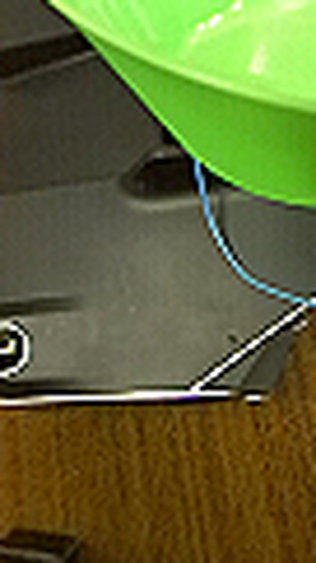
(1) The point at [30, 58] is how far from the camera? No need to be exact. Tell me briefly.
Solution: The depth of the point at [30, 58] is 27 inches.
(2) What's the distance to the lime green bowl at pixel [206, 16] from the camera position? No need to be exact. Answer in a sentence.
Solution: The lime green bowl at pixel [206, 16] is at a depth of 7 inches.
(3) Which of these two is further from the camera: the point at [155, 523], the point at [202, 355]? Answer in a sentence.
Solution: In this photo, of the point at [155, 523] and the point at [202, 355], the more distant one is the point at [155, 523].
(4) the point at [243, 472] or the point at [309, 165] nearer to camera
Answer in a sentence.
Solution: For the point at [243, 472] versus the point at [309, 165], closer to the camera is the point at [309, 165].
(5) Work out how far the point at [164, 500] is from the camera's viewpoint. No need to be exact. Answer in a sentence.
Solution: From the lens, the point at [164, 500] is about 22 inches away.
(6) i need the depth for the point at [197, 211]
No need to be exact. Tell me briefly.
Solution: The point at [197, 211] is at a depth of 17 inches.
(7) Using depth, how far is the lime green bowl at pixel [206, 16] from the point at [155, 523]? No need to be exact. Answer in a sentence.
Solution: The segment joining the lime green bowl at pixel [206, 16] and the point at [155, 523] has a length of 23 inches.
